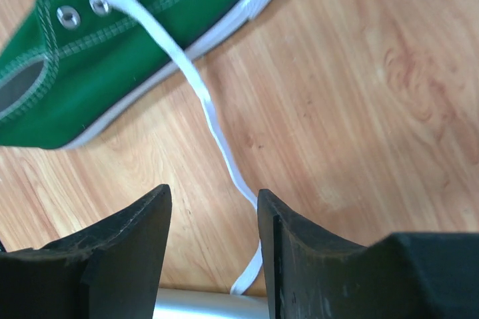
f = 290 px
Operator: Turn the photo upside down with a half-turn. Is the white shoelace located at (173, 50) then to the left or right of the sneaker located at (90, 48)?
Robot: left
Operator: In the camera view, does sliding the sneaker located at (90, 48) toward the white shoelace located at (173, 50) mean moving it right or left?
Robot: right
